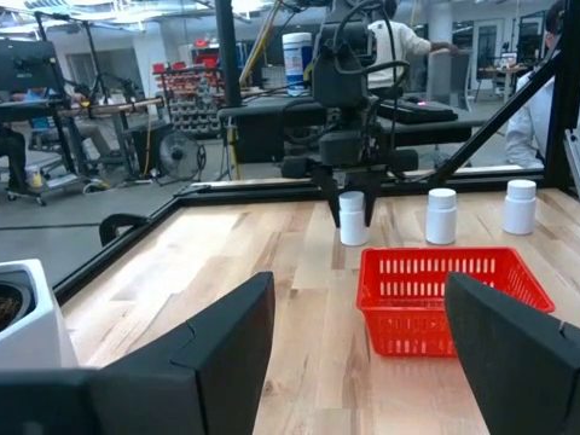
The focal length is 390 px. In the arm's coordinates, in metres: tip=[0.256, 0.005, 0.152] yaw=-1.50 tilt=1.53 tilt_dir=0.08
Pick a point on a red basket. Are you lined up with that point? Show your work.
Red basket: pixel (404, 272)
Spot straight below the gripper: below the picture
Offset right in the picture: about 0.067 m
Offset up in the picture: about 0.307 m
Picture right, in the arm's axes = (cos(yaw), sin(yaw)) = (cos(-1.50), sin(-1.50)) = (0.071, -0.997)
Picture up, in the arm's axes = (-sin(yaw), cos(yaw)) = (0.997, 0.071)
Move = offset right * picture right + offset up * picture up = 0.067 * (0.071, -0.997) + 0.307 * (0.997, 0.071) = (0.311, -0.045) m
Target = tip + move = (0.256, 0.005) + (0.311, -0.045) = (0.567, -0.040) m
Length of the move = sqrt(0.311^2 + (-0.045)^2) = 0.314 m
Lined up (within 0.02 m)? 0.314 >= 0.02, so no
